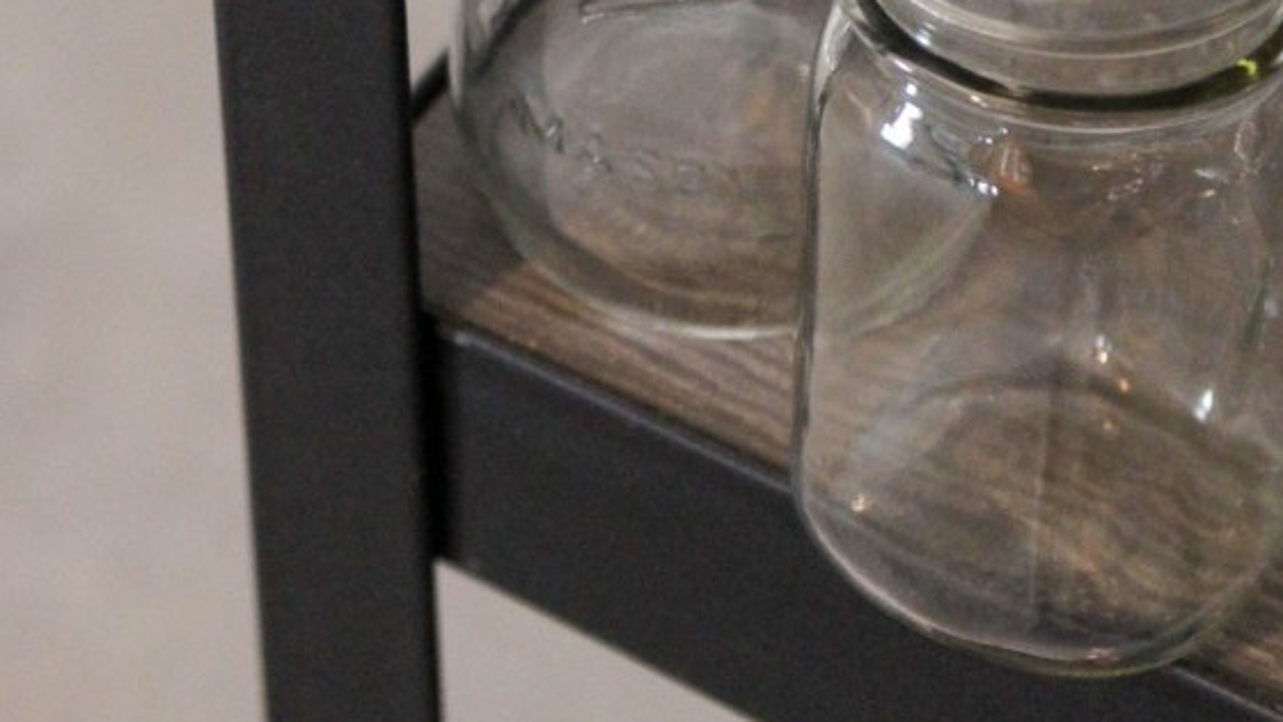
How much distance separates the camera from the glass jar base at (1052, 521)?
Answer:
Roughly 0.669 m.
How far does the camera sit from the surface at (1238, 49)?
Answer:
Roughly 0.613 m.
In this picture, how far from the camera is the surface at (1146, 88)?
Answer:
Roughly 0.609 m.
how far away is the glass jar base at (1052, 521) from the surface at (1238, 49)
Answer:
Roughly 0.098 m.
